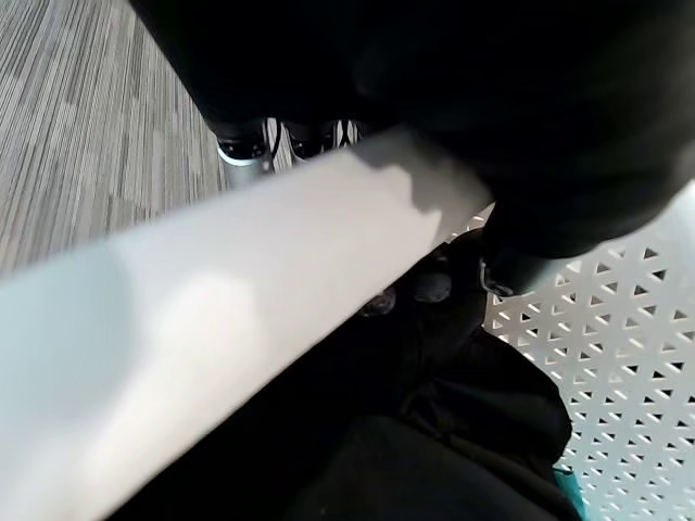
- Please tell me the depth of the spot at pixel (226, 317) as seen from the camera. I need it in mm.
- About 54 mm.
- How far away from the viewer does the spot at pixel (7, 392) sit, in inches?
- About 1.8 in.
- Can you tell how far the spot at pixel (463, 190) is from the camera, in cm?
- About 7.4 cm.
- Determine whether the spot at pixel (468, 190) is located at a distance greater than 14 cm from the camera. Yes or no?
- No.
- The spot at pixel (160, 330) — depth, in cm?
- About 5.2 cm.
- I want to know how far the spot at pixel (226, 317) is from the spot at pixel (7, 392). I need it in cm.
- About 3.0 cm.
